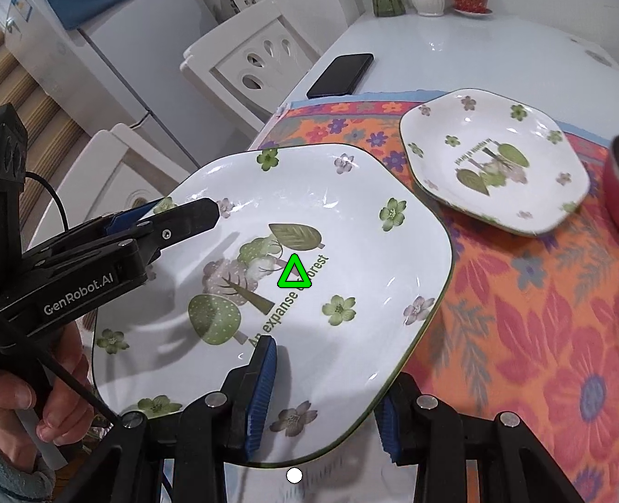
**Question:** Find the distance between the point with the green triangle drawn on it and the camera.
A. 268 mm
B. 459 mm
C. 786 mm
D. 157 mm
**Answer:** D

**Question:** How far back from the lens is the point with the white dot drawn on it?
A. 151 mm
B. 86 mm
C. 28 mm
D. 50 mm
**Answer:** A

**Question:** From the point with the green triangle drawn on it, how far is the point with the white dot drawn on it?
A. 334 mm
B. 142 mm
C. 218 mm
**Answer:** B

